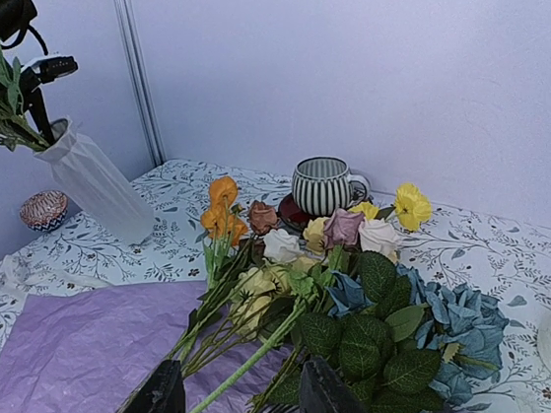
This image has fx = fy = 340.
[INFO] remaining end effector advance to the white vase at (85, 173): 0.341 m
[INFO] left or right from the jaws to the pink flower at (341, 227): right
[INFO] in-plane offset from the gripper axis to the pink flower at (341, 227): right 0.105 m; down 0.076 m
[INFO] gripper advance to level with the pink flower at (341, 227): 0.223 m
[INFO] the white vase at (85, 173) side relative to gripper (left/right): left
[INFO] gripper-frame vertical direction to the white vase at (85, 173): down
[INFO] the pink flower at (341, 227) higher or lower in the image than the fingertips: higher
